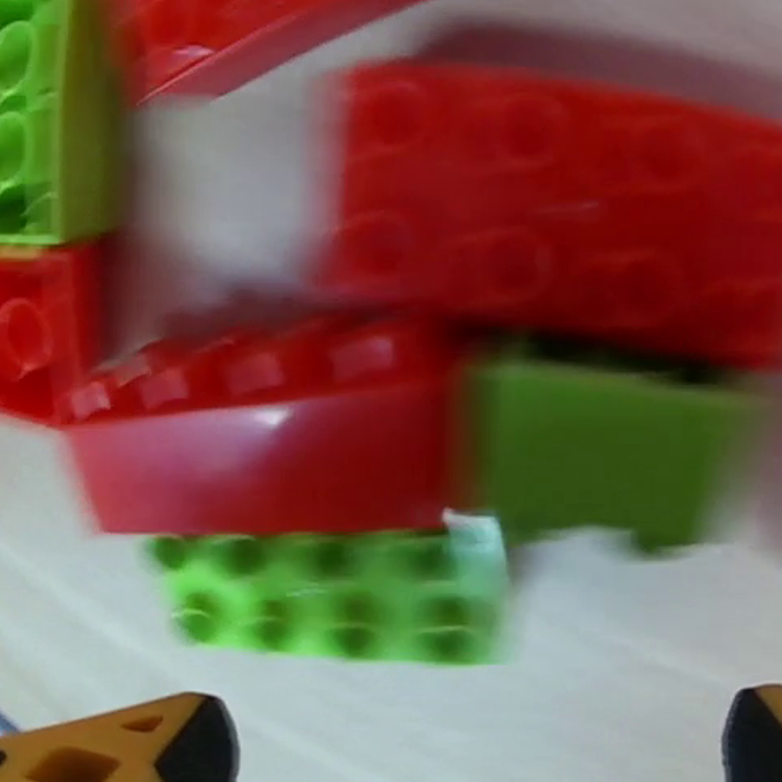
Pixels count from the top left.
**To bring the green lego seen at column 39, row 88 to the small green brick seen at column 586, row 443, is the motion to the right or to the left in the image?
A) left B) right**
B) right

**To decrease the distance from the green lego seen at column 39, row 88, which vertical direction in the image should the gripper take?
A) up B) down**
A) up

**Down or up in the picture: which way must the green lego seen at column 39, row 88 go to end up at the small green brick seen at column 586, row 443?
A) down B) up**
A) down

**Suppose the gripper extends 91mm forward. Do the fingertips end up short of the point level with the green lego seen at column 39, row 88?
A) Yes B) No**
B) No

